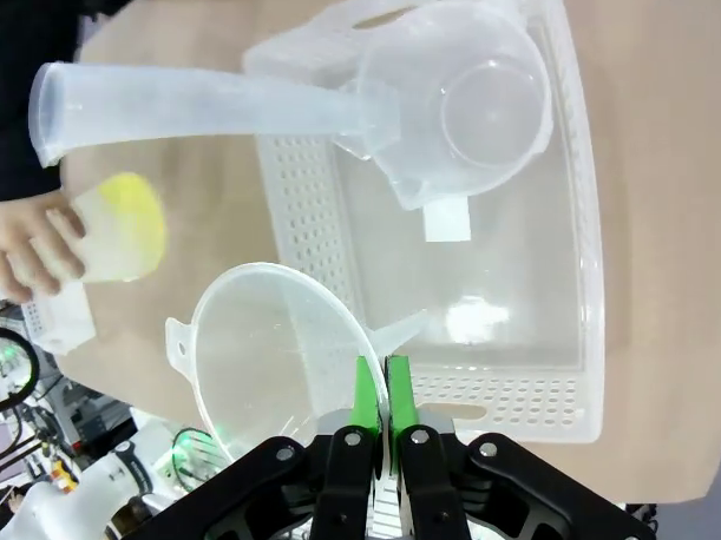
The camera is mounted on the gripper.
* **straight-line distance the spot at (327, 534) to the measuring cylinder at (188, 105):** 176 millimetres
* **Distance (the spot at (603, 90), the spot at (105, 361)):** 807 millimetres
* **camera-to-measuring cylinder at (188, 105) distance:** 172 millimetres
